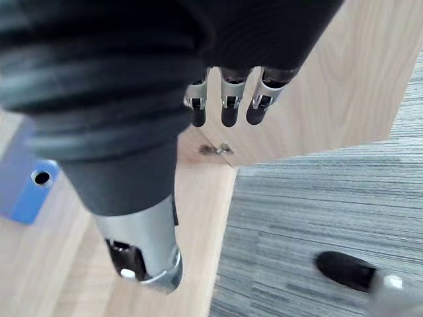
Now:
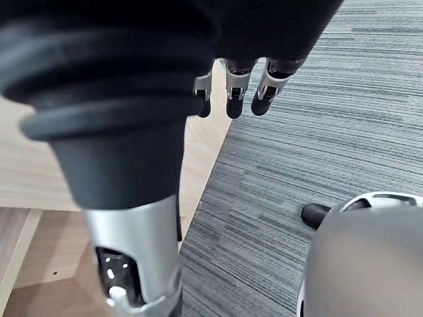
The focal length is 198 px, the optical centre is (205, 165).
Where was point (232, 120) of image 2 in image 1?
[235, 181]
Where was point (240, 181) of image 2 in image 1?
[255, 244]
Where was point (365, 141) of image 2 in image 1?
[373, 185]
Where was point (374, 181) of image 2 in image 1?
[398, 225]
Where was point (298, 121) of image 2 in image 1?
[300, 175]
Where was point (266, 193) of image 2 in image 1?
[287, 256]
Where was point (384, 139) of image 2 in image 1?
[391, 181]
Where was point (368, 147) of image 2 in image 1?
[378, 191]
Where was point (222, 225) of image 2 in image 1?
[247, 303]
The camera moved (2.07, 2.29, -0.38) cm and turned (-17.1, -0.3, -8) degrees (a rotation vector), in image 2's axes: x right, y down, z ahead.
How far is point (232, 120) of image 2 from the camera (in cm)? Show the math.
Match in image 1: (235, 181)
Lens distortion: small
Without the rotation = (235, 181) rotated by (17.1, 0.3, 8) degrees = (238, 126)
Disparity in x = 238 - 232 = 6 px, too small to triangulate
Depth by eye ≈ 70.8 cm
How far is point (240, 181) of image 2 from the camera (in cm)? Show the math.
Match in image 1: (255, 244)
Lens distortion: small
Without the rotation = (255, 244) rotated by (17.1, 0.3, 8) degrees = (246, 187)
Disparity in x = 246 - 240 = 6 px, too small to triangulate
Depth by eye ≈ 64.1 cm
